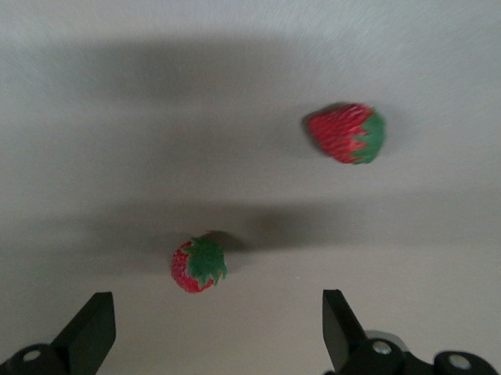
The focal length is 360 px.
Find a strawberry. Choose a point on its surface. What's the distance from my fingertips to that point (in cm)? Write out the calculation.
Where the fingertips would meet: pixel (218, 296), depth ≈ 16.4 cm
Strawberry: pixel (348, 132), depth ≈ 17.9 cm
Ahead = object depth − fingertip depth = 17.9 − 16.4 = 1.5 cm
Right of the fingertips ≈ 6.4 cm
Down from the fingertips ≈ -7.8 cm
Straight-line distance = √(ahead² + right² + down²) = √(1.5² + 6.4² + (-7.8)²) = 10.2 cm
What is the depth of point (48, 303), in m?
0.247
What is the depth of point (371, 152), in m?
0.181
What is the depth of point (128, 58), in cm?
19.3
